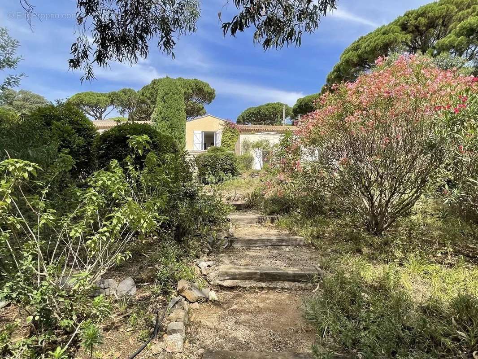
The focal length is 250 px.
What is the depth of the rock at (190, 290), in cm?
259.3
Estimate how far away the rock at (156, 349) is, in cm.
187.7
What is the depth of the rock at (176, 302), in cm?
235.9
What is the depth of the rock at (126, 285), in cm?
250.5
